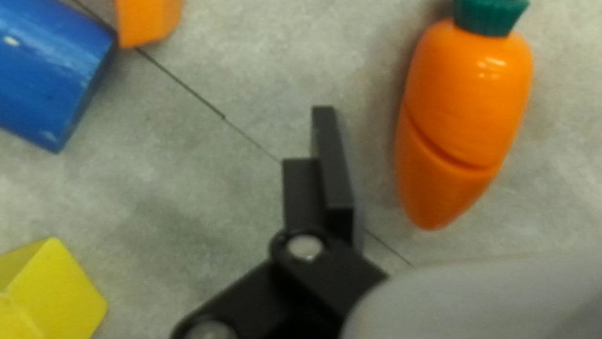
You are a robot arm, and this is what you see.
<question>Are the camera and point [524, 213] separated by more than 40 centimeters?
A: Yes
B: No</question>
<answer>B</answer>
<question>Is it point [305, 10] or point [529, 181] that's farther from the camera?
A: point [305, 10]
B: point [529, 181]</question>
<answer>B</answer>
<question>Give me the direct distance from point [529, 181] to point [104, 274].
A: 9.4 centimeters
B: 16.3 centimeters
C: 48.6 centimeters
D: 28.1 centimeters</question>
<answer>B</answer>
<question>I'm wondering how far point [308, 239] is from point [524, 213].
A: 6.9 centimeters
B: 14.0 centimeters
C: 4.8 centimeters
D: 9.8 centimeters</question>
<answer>B</answer>
